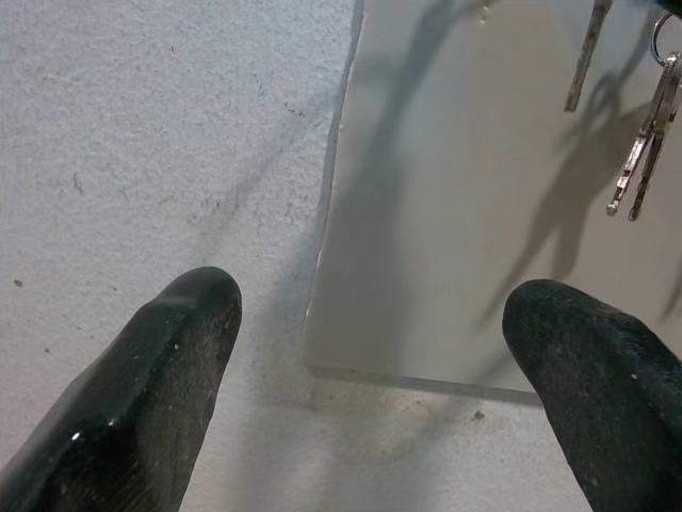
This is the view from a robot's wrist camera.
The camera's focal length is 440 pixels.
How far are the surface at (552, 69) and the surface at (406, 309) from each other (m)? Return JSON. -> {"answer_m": 0.109}
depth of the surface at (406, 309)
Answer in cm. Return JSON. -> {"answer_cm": 18.9}
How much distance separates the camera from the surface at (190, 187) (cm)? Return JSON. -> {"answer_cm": 17.1}
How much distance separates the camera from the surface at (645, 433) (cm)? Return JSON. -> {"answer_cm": 6.1}
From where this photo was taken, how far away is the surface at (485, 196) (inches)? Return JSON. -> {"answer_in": 6.8}
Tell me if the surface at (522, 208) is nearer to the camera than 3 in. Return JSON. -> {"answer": false}
